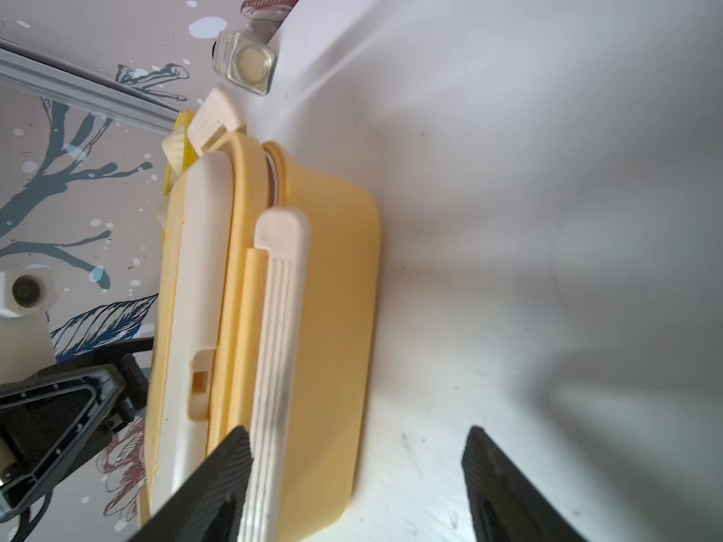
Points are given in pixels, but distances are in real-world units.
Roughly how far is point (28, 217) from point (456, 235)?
0.695m

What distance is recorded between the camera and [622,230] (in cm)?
9.1

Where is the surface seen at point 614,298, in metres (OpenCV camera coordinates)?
(0.075, 0.008, 0.092)

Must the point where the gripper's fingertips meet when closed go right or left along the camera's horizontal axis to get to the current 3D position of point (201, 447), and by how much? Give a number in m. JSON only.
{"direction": "left", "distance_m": 0.061}

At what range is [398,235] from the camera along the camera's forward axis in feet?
0.518

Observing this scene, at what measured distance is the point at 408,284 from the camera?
15.2 centimetres

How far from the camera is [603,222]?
0.311 ft

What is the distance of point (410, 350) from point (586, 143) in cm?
10.1

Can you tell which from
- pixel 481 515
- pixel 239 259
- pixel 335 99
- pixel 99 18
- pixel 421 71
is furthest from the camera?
pixel 99 18

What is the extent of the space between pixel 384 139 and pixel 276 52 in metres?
0.231

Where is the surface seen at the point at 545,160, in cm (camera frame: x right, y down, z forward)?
(6.4, -3.6, 10.8)

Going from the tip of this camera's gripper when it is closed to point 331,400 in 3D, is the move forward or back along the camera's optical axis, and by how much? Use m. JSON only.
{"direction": "forward", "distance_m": 0.049}

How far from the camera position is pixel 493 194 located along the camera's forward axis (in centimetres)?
12.1

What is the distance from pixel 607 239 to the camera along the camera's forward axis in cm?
9.4

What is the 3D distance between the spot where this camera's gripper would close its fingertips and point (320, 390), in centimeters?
4.7

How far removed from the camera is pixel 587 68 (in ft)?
0.330

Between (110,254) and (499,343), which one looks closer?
(499,343)

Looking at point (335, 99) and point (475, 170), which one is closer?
point (475, 170)

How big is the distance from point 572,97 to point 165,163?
2.317ft

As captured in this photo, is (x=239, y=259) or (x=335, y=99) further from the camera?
(x=335, y=99)

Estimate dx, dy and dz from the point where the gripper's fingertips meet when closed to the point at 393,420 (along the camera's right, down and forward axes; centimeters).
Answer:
(1.8, 2.0, 5.8)

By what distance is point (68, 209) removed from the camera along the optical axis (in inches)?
20.38

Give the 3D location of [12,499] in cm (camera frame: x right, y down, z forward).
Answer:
(-19.2, 11.7, 16.3)

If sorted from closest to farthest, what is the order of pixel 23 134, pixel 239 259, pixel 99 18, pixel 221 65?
pixel 239 259
pixel 221 65
pixel 99 18
pixel 23 134

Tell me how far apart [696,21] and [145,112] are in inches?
28.53

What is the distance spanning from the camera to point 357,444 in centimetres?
16.1

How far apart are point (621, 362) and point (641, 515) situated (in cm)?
3.8
